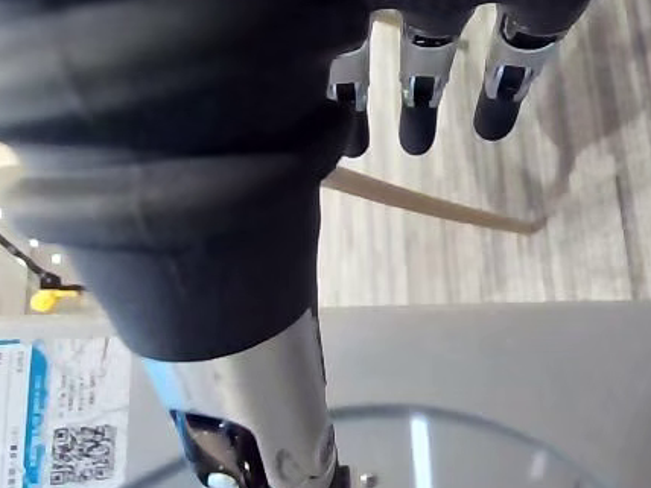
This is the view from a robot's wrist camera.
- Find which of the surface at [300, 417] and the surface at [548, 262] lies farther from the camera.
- Comparing how far the surface at [300, 417] and the surface at [548, 262] are from the camera, the farther is the surface at [548, 262].
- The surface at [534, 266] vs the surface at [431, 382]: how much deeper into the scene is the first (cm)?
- Relative to the surface at [431, 382], the surface at [534, 266] is further back by 40.6 cm.
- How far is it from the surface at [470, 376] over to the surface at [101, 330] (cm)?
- distance from the surface at [470, 376] to the surface at [101, 330] is roughly 18.3 cm
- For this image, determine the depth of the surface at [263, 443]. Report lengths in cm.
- The surface at [263, 443] appears at a camera distance of 6.2 cm.
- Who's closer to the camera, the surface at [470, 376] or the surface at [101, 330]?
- Looking at the surface at [470, 376] and the surface at [101, 330], what sits nearer the lens is the surface at [101, 330].
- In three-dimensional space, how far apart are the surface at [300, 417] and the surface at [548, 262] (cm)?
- As the crow flies, the surface at [300, 417] to the surface at [548, 262] is 64.1 cm.
